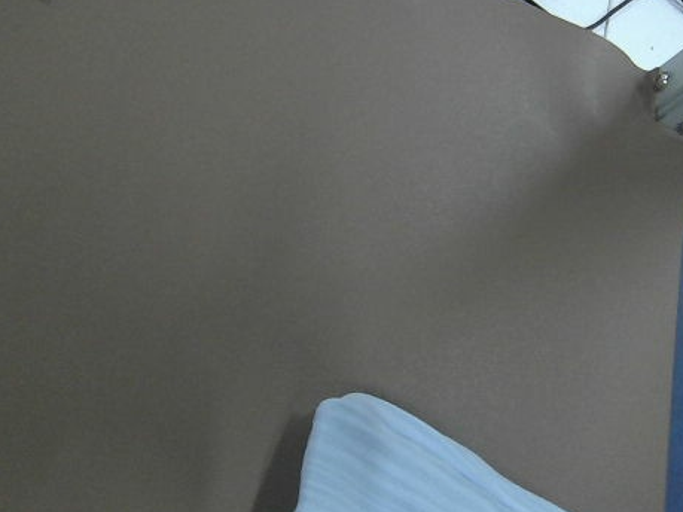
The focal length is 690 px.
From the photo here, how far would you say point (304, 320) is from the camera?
23.1 cm

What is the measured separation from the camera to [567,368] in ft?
0.854

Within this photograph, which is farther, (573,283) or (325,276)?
(573,283)

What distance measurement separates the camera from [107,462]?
19.6cm

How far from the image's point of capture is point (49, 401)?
0.644ft

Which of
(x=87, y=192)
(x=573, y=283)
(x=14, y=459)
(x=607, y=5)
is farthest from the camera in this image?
(x=607, y=5)

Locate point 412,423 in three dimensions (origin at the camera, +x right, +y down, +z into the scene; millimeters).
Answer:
(23, 54, 224)

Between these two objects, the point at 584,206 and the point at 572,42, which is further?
the point at 572,42

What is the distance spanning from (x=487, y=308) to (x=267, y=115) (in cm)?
10.8

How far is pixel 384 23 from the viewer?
0.289 metres

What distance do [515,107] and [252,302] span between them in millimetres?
151

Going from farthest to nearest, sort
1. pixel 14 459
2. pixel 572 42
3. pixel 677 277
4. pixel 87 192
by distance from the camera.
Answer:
pixel 572 42, pixel 677 277, pixel 87 192, pixel 14 459

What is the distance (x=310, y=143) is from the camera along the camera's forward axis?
0.838 ft

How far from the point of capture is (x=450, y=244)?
0.262 m

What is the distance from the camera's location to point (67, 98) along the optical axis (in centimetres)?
22.9

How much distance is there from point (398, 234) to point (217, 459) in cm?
10.1

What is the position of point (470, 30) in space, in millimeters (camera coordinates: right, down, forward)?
(58, -101, 306)

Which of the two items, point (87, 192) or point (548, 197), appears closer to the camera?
point (87, 192)

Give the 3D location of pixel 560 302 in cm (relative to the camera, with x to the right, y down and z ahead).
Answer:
(8.6, 1.9, 27.0)

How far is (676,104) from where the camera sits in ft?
1.023

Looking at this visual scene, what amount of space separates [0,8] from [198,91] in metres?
0.068

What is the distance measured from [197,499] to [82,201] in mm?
97
